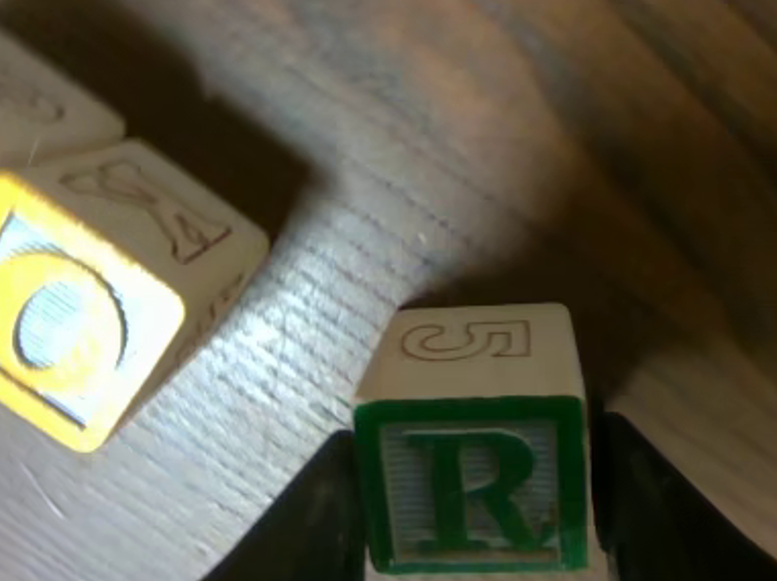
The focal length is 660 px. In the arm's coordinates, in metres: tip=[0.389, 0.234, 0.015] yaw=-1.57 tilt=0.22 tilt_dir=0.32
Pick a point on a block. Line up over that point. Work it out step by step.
Block: pixel (470, 406)
Where the gripper would land: (458, 480)
Error right in the picture ~ 0.002 m
Error up in the picture ~ 0.015 m
Picture right, in the arm's axes = (cos(yaw), sin(yaw)) = (cos(-1.57), sin(-1.57)) = (0.001, -1.000)
Picture up, in the arm's axes = (-sin(yaw), cos(yaw)) = (1.000, 0.001)
Move = error right * picture right + error up * picture up = 0.002 * (0.001, -1.000) + 0.015 * (1.000, 0.001) = (0.015, -0.002) m
Goal = tip + move = (0.389, 0.234) + (0.015, -0.002) = (0.404, 0.232) m
Distance to move = sqrt(0.015**2 + (-0.002)**2) = 0.015 m
Lined up before moving (within 0.02 m)? 0.015 < 0.02, so yes
